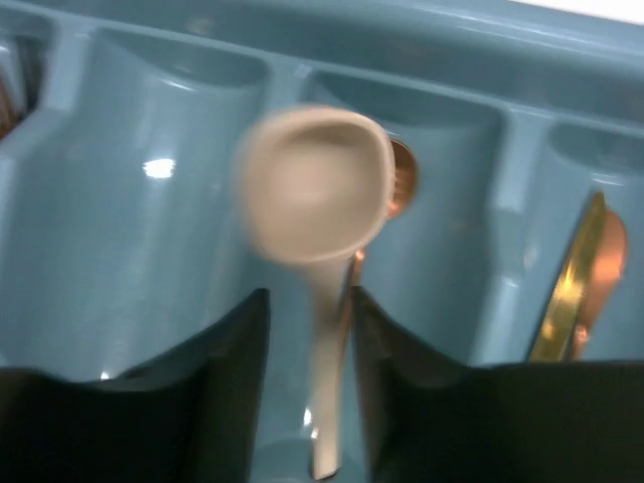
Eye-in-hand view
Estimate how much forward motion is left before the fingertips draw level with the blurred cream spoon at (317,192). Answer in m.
Approx. 0.033 m
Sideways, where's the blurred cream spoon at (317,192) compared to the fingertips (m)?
Right: 0.003 m
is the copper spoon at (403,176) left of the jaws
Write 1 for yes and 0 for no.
0
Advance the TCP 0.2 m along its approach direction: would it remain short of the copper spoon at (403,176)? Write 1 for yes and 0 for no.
0
